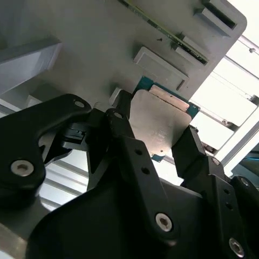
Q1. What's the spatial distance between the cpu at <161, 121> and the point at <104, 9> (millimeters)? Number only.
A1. 126

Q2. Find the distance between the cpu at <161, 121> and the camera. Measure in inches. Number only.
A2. 5.7

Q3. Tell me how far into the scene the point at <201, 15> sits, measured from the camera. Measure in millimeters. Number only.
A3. 183

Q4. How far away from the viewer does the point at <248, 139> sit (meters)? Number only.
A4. 0.258

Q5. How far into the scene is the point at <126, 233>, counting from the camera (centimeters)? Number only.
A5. 6.4

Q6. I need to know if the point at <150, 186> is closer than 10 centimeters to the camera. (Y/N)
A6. Y

